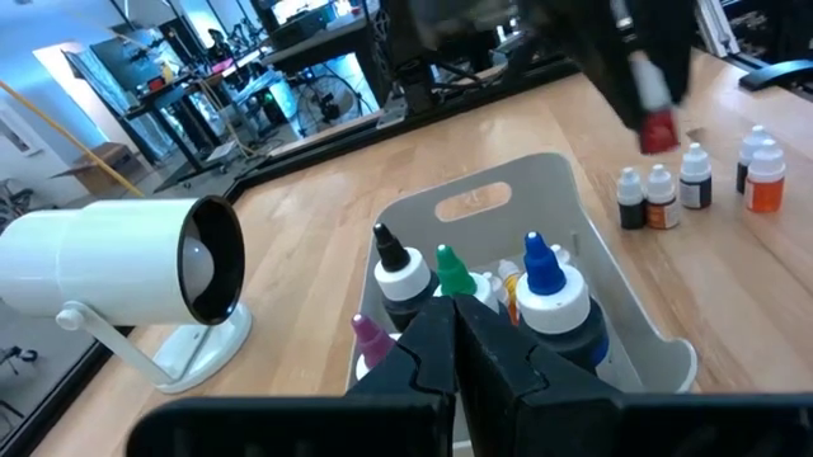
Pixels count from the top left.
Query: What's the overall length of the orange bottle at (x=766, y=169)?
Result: Roughly 47 millimeters.
